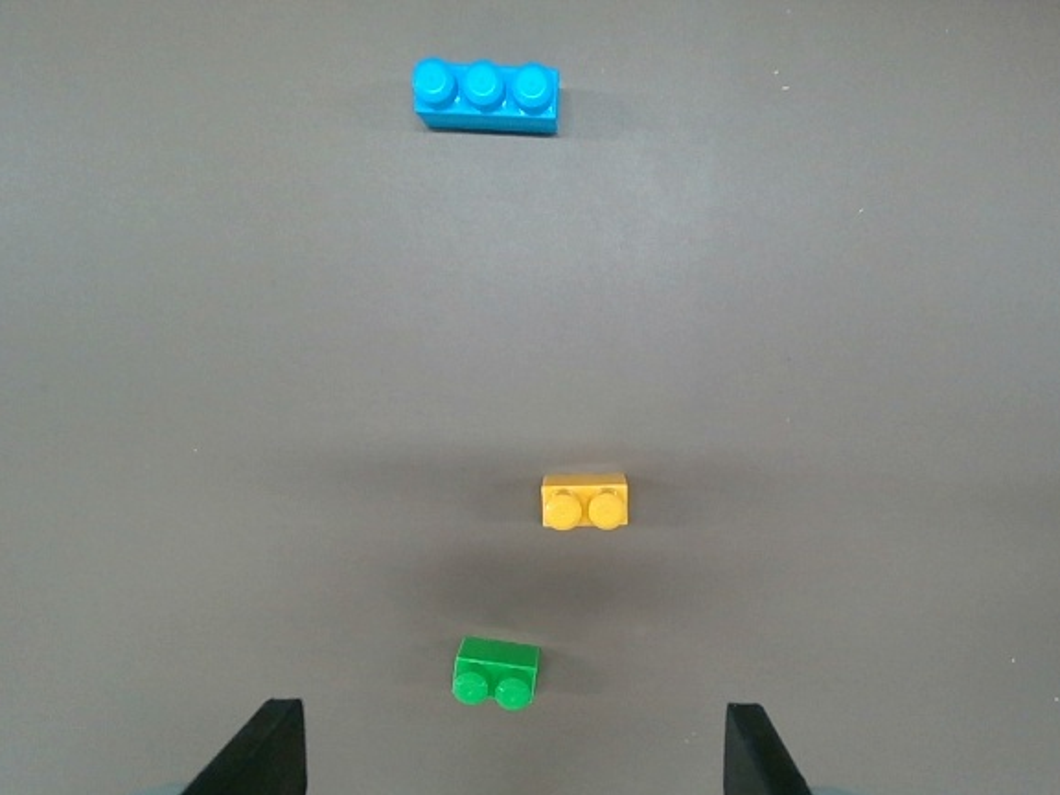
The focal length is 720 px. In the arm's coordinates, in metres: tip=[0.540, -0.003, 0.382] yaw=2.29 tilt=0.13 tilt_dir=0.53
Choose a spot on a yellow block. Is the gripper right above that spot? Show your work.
Yellow block: at (576, 501)
Where the gripper would land: (561, 422)
Offset right in the image ≈ 0.010 m
Offset up in the image ≈ -0.050 m
Image right, in the arm's axes = (cos(yaw), sin(yaw)) = (cos(2.29), sin(2.29)) = (-0.659, 0.752)
Image up, in the arm's axes = (-sin(yaw), cos(yaw)) = (-0.752, -0.659)
Move = offset right * image right + offset up * image up = 0.010 * (-0.659, 0.752) + (-0.050) * (-0.752, -0.659) = (0.031, 0.040) m
Target = tip + move = (0.540, -0.003) + (0.031, 0.040) = (0.571, 0.037) m
Distance to move = sqrt(0.031^2 + 0.040^2) = 0.051 m
Lined up (within 0.02 m)? 0.051 >= 0.02, so no
